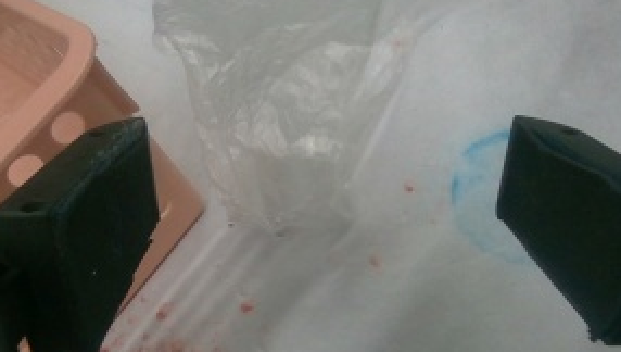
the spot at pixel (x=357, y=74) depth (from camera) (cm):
20.1
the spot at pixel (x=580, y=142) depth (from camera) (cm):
9.0
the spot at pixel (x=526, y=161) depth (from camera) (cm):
9.6
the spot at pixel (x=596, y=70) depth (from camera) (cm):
16.8
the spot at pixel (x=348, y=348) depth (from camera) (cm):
14.2
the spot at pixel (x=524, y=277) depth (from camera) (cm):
13.8
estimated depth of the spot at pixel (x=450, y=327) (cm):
13.7
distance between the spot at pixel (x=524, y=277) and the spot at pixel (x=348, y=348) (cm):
5.6
